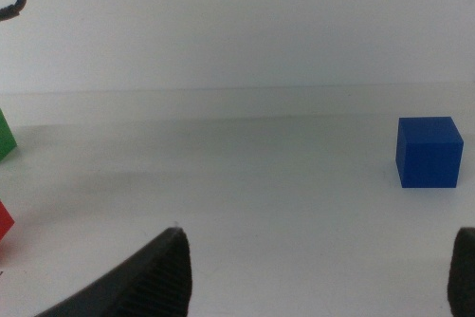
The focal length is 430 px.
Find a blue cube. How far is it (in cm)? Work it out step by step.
Position in the image: (429, 153)
Opposite edges: (429, 117), (429, 187)
Size in pixels = 187 - 117 = 70 px
True size: about 7.0 cm
Depth = focal length * true size / size in pixels = 430 * 7.0 / 70 = 43.0 cm
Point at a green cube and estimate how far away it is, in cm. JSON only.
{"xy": [2, 134], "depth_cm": 50.0}
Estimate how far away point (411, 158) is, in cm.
39.7
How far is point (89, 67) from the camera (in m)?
0.650
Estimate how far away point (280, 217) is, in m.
0.393
